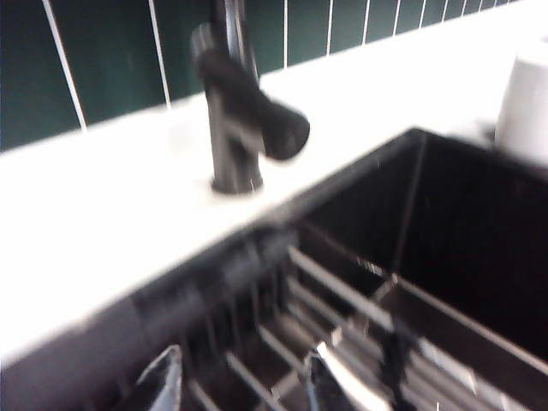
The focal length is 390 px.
Query: Going sideways from the left border of the picture to the faucet stem seen at (231, 128), would the path cross the mug seen at (523, 102)'s horizontal position?
Result: No
Query: In a frame centered on the faucet stem seen at (231, 128) with image x pointing right, is the x coordinate of the mug seen at (523, 102) positive or negative?
Result: Positive
